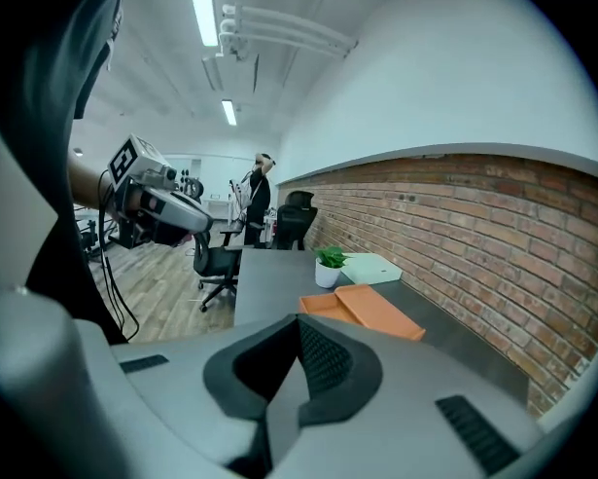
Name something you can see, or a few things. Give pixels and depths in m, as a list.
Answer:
- box (364, 311): 0.364 m
- person (260, 199): 1.938 m

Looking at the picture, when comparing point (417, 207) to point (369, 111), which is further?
point (369, 111)

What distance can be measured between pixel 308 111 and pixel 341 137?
1.442 m

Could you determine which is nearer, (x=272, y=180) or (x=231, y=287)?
(x=231, y=287)

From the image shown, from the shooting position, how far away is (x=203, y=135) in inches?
130.59

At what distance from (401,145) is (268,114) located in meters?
3.647

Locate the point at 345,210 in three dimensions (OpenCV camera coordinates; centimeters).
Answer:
(41.8, -25.7, 126.7)

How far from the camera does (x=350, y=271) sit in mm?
669

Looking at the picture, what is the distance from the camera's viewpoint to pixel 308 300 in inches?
16.38

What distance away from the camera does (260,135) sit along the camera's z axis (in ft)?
12.344

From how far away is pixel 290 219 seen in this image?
1442mm

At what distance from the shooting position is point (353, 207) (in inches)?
45.99

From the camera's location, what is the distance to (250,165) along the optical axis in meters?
3.955

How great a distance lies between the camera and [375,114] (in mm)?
722

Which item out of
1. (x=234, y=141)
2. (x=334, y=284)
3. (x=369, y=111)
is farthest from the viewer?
(x=234, y=141)

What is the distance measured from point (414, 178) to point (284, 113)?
3495mm

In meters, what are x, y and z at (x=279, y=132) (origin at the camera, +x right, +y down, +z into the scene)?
(-0.577, -3.236, 3.858)

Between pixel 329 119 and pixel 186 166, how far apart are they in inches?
174.13
